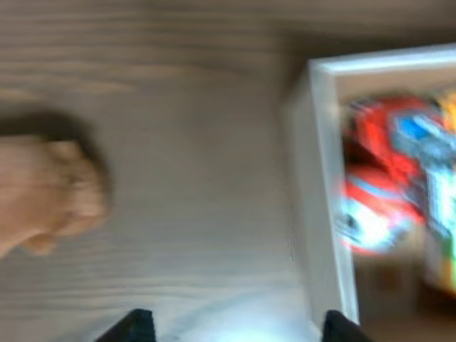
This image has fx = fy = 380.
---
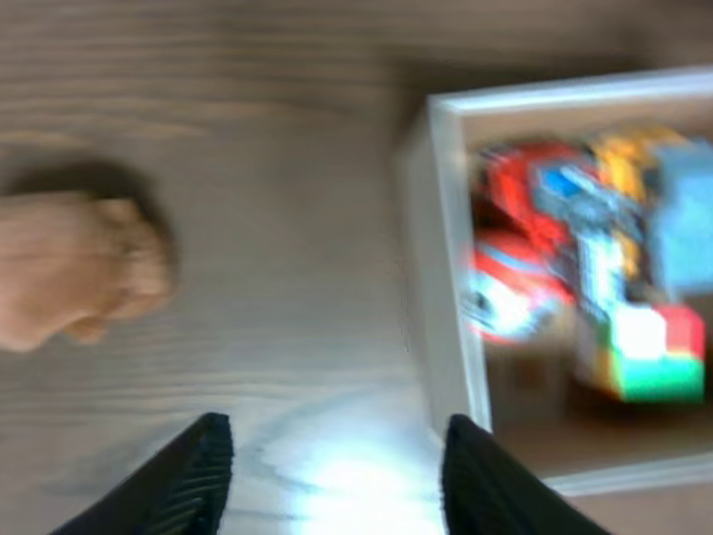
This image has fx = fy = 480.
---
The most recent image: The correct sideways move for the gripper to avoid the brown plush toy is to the right.
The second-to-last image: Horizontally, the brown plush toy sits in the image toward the left.
